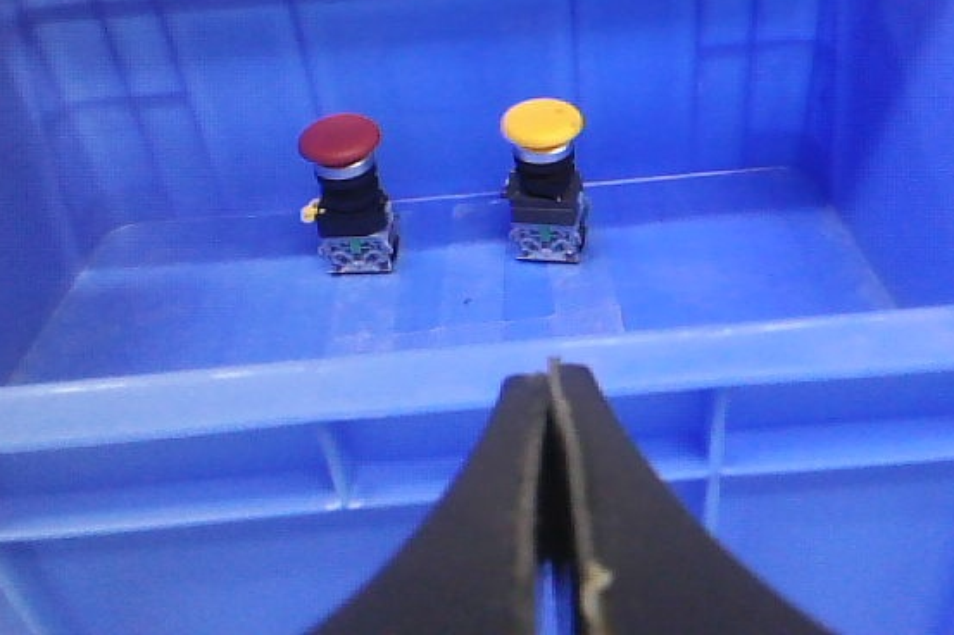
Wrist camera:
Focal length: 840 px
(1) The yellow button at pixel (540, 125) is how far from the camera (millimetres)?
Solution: Close to 384 mm.
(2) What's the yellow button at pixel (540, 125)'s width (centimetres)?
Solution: 4 cm, roughly.
